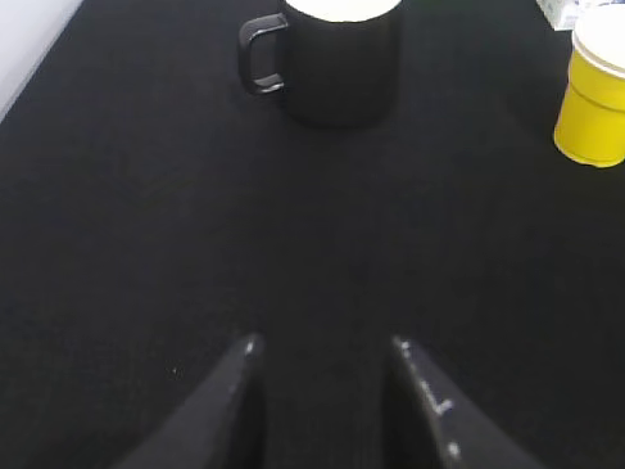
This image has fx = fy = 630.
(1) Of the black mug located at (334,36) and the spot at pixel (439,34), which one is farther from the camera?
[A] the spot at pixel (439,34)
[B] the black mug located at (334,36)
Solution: A
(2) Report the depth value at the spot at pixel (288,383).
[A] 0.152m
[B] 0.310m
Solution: B
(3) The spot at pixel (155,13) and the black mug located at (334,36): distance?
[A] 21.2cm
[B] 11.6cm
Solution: A
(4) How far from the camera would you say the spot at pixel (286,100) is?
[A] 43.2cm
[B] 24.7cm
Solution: A
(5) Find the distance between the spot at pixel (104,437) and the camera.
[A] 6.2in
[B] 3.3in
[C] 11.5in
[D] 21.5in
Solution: C
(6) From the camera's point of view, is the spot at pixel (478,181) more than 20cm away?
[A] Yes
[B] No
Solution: A
